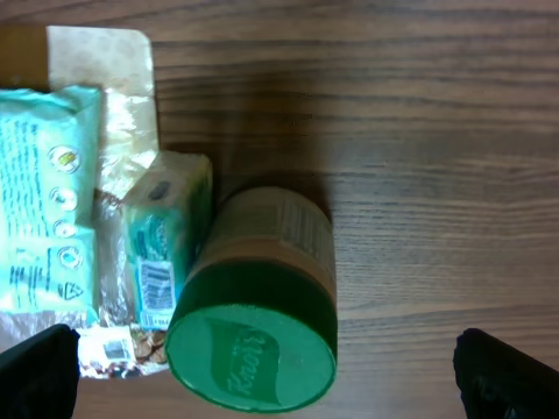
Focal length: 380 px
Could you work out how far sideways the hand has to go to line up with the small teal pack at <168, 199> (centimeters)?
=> Something like 4.3 cm left.
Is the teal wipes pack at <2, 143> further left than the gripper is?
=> Yes
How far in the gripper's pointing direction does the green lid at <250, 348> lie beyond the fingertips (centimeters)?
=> The green lid at <250, 348>: 3.2 cm.
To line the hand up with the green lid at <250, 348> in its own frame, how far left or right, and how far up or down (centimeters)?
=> You'd move 0.9 cm left and 3.2 cm down.
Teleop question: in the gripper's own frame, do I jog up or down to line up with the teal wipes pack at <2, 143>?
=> Move up.
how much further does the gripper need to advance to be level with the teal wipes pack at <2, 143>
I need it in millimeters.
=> Around 79 mm forward.
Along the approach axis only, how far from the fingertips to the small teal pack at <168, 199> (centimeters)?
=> 6.7 cm ahead.
